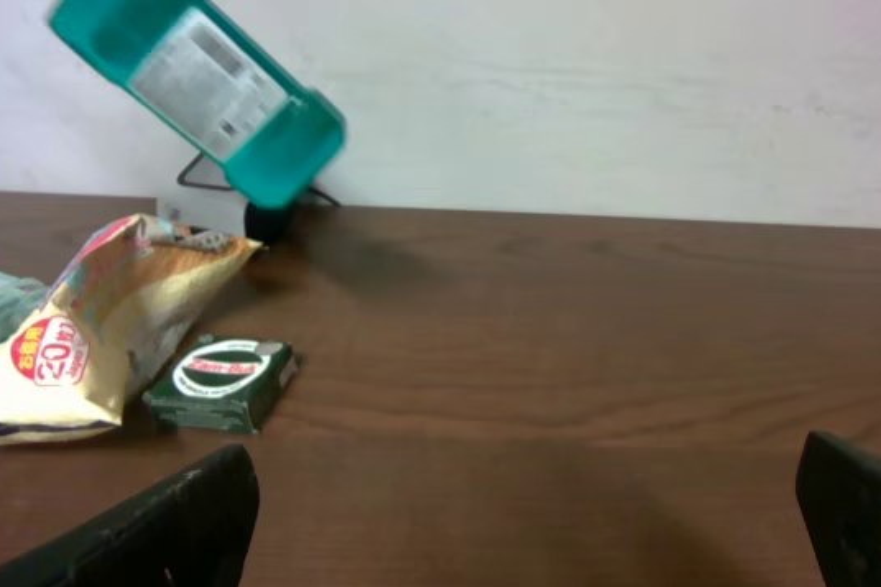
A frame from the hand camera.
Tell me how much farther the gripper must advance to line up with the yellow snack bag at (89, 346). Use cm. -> 17.2 cm.
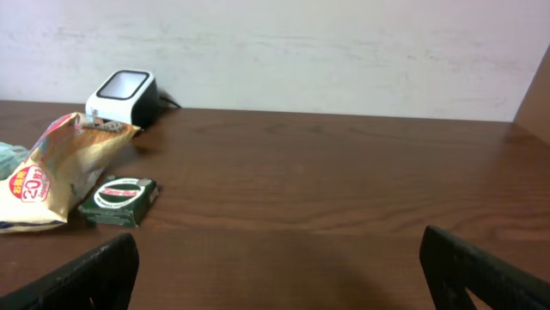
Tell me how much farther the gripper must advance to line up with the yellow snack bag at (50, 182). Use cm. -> 17.1 cm.
